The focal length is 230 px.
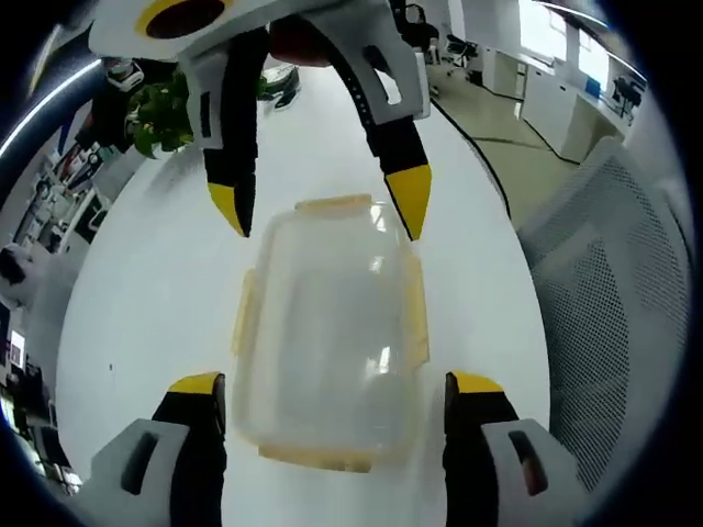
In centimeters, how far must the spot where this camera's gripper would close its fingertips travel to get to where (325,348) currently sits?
7.5

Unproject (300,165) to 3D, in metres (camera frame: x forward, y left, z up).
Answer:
(0.343, 0.073, 0.161)

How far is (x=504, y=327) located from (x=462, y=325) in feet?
0.143

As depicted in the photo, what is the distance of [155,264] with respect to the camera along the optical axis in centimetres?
30.6

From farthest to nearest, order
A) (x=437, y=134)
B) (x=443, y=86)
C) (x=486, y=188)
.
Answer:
(x=443, y=86) > (x=437, y=134) > (x=486, y=188)

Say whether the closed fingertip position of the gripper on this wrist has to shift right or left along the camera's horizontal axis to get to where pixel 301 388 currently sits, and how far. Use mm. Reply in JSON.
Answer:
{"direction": "left", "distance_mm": 35}

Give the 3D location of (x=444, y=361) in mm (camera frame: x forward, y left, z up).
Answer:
(170, -81, -79)

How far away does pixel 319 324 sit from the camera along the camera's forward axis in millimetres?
207

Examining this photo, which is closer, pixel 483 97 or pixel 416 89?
pixel 416 89

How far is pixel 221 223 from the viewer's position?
309 mm

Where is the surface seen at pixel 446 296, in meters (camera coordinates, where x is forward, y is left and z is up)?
(0.198, -0.092, -0.028)

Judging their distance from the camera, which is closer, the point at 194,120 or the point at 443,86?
the point at 194,120

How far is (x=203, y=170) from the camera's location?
0.427 metres

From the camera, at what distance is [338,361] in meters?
0.183

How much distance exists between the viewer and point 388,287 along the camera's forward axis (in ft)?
0.699

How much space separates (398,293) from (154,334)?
1.073ft

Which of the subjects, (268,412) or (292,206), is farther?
(292,206)

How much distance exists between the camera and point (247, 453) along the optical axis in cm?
15.0

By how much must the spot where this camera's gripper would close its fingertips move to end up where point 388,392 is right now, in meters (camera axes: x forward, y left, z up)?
(0.041, -0.036, -0.051)

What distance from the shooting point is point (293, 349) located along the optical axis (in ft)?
0.650

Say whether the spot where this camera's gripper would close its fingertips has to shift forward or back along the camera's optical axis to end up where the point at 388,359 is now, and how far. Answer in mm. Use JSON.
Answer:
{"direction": "forward", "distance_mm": 56}

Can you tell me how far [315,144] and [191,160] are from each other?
40.1cm

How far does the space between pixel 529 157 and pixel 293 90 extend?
1.975m

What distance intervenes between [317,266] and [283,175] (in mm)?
187

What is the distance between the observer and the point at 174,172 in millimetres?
492

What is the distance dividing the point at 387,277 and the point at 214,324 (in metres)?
0.194

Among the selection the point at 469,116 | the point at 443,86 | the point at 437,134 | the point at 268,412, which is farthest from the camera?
the point at 443,86
